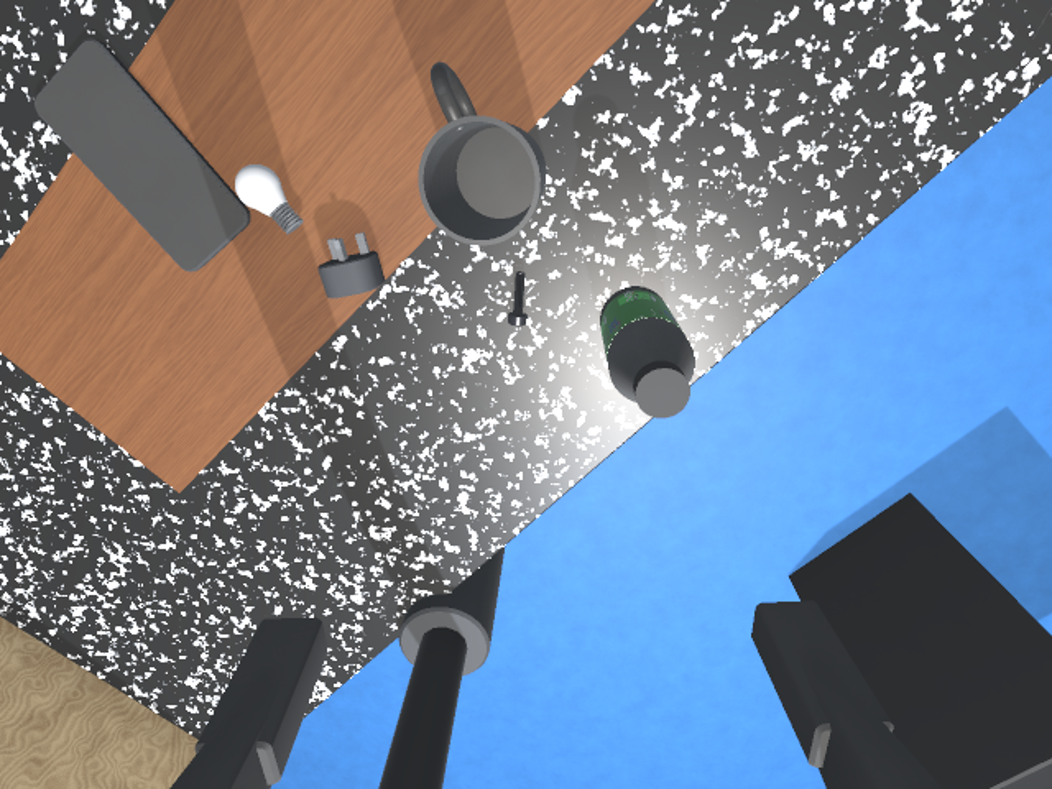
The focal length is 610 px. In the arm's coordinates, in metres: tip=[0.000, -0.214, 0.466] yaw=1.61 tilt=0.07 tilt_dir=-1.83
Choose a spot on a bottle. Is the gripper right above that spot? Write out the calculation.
Bottle: pixel (646, 352)
Where the gripper would land: (560, 240)
Error right in the picture: about 0.051 m
Error up in the picture: about -0.047 m
Picture right, in the arm's axes = (cos(yaw), sin(yaw)) = (cos(1.61), sin(1.61)) = (-0.039, 0.999)
Picture up, in the arm's axes = (-sin(yaw), cos(yaw)) = (-0.999, -0.039)
Move = error right * picture right + error up * picture up = 0.051 * (-0.039, 0.999) + (-0.047) * (-0.999, -0.039) = (0.045, 0.053) m
Goal = tip + move = (0.000, -0.214) + (0.045, 0.053) = (0.045, -0.161) m
Length of the move = sqrt(0.045^2 + 0.053^2) = 0.070 m
Lined up (within 0.02 m)? 0.070 >= 0.02, so no
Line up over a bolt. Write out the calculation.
Bolt: pixel (518, 313)
Where the gripper would land: (560, 240)
Error right in the picture: about -0.033 m
Error up in the picture: about -0.053 m
Picture right, in the arm's axes = (cos(yaw), sin(yaw)) = (cos(1.61), sin(1.61)) = (-0.039, 0.999)
Picture up, in the arm's axes = (-sin(yaw), cos(yaw)) = (-0.999, -0.039)
Move = error right * picture right + error up * picture up = -0.033 * (-0.039, 0.999) + (-0.053) * (-0.999, -0.039) = (0.054, -0.031) m
Goal = tip + move = (0.000, -0.214) + (0.054, -0.031) = (0.054, -0.245) m
Length of the move = sqrt(0.054^2 + (-0.031)^2) = 0.062 m
Lined up to begin with (within 0.02 m)? 0.062 >= 0.02, so no
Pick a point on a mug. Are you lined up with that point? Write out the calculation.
Mug: pixel (477, 170)
Where the gripper would land: (560, 240)
Error right in the picture: about -0.059 m
Error up in the picture: about 0.051 m
Picture right, in the arm's axes = (cos(yaw), sin(yaw)) = (cos(1.61), sin(1.61)) = (-0.039, 0.999)
Picture up, in the arm's axes = (-sin(yaw), cos(yaw)) = (-0.999, -0.039)
Move = error right * picture right + error up * picture up = -0.059 * (-0.039, 0.999) + 0.051 * (-0.999, -0.039) = (-0.049, -0.061) m
Goal = tip + move = (0.000, -0.214) + (-0.049, -0.061) = (-0.049, -0.275) m
Length of the move = sqrt((-0.049)^2 + (-0.061)^2) = 0.078 m
Lined up (within 0.02 m)? 0.078 >= 0.02, so no
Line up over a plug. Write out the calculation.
Plug: pixel (350, 270)
Where the gripper would land: (560, 240)
Error right in the picture: about -0.149 m
Error up in the picture: about -0.011 m
Picture right, in the arm's axes = (cos(yaw), sin(yaw)) = (cos(1.61), sin(1.61)) = (-0.039, 0.999)
Picture up, in the arm's axes = (-sin(yaw), cos(yaw)) = (-0.999, -0.039)
Move = error right * picture right + error up * picture up = -0.149 * (-0.039, 0.999) + (-0.011) * (-0.999, -0.039) = (0.017, -0.148) m
Goal = tip + move = (0.000, -0.214) + (0.017, -0.148) = (0.017, -0.362) m
Length of the move = sqrt(0.017^2 + (-0.148)^2) = 0.149 m
Lined up to begin with (within 0.02 m)? 0.149 >= 0.02, so no
